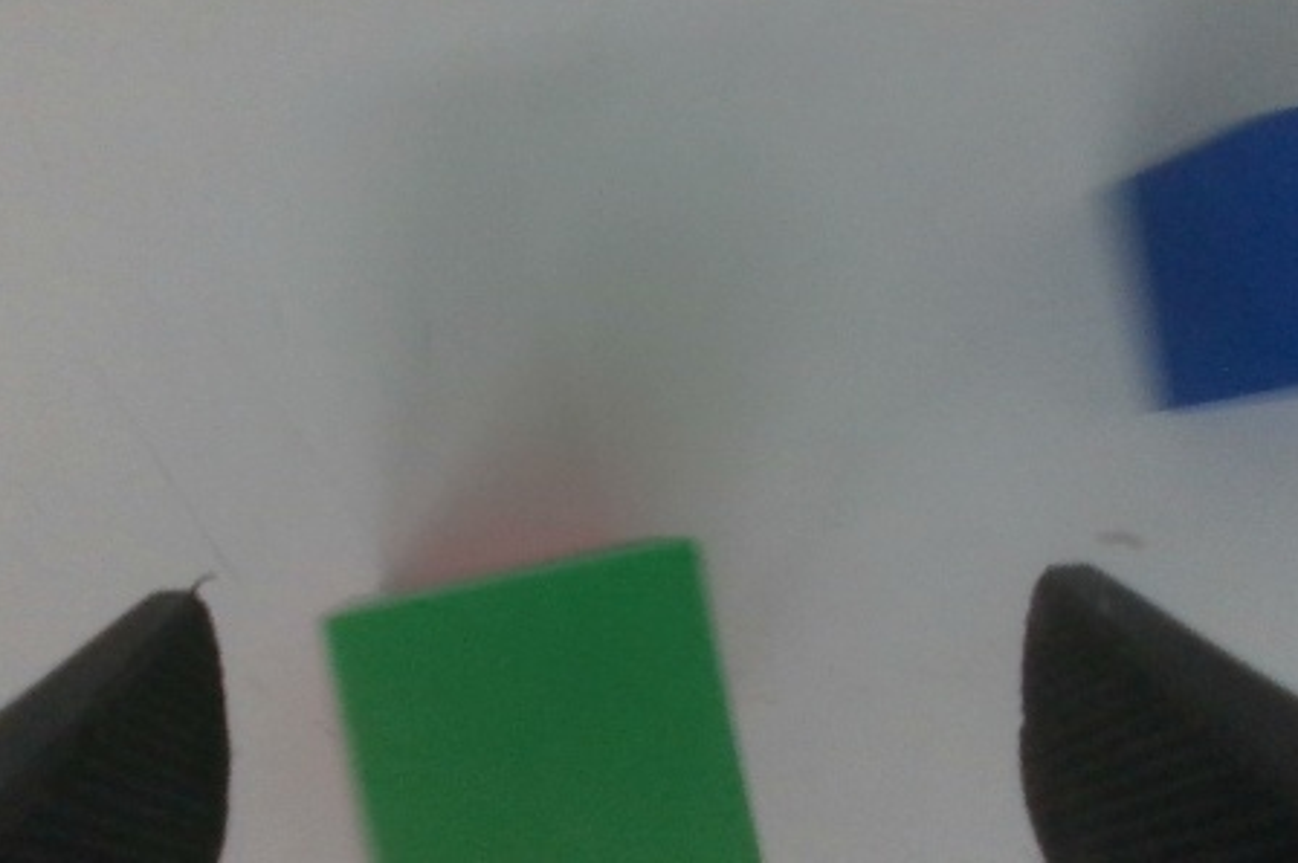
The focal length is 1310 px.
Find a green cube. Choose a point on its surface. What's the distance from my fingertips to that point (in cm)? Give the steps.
Where the fingertips would meet: at (635, 663), depth: about 11.9 cm
Green cube: at (531, 676), depth: about 18.4 cm
Forward = object depth - fingertip depth = 18.4 - 11.9 = 6.5 cm
Right of the fingertips: about -1.2 cm
Down from the fingertips: about 1.7 cm
Straight-line distance = sqrt(forward^2 + right^2 + down^2) = sqrt(6.5^2 + (-1.2)^2 + 1.7^2) = 6.8 cm
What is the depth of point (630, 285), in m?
0.277
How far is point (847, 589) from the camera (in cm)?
27.2
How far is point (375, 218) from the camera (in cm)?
27.5
